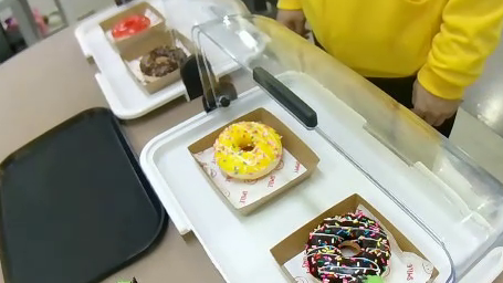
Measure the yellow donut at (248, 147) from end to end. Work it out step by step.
Actual size ≈ 9.5 cm
Endpoints: (215, 150), (282, 150)
Apparent size = 282 - 215 = 67 px
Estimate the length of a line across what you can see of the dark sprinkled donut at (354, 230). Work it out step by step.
Actual size ≈ 9.7 cm
Endpoints: (306, 262), (388, 242)
Apparent size = √((388 - 306)² + (262 - 242)²) = 84 px
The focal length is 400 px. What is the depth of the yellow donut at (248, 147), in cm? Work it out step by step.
Distance = focal length × actual size / apparent size = 400 × 9.5 / 67 = 56.7 cm
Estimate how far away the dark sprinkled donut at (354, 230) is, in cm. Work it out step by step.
Distance = focal length × actual size / apparent size = 400 × 9.7 / 84 = 46.2 cm
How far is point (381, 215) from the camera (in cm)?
49.0
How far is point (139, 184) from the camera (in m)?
0.596
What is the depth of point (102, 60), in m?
0.835
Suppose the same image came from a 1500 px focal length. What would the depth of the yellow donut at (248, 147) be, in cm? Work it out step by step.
Distance = focal length × actual size / apparent size = 1500 × 9.5 / 67 = 212.7 cm
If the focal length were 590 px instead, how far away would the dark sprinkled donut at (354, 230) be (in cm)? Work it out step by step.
Distance = focal length × actual size / apparent size = 590 × 9.7 / 84 = 68.1 cm
